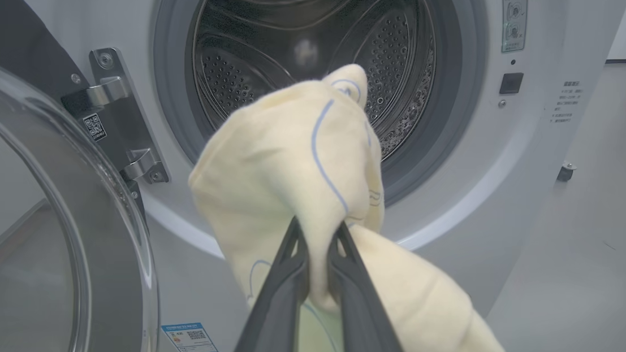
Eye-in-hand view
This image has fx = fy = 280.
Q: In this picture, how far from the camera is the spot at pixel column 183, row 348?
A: About 0.452 m.
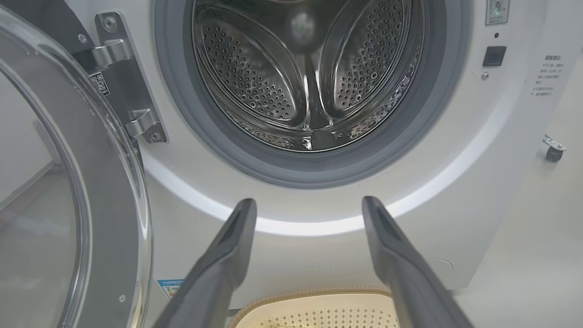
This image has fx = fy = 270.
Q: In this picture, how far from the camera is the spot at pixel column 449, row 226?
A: About 0.397 m.
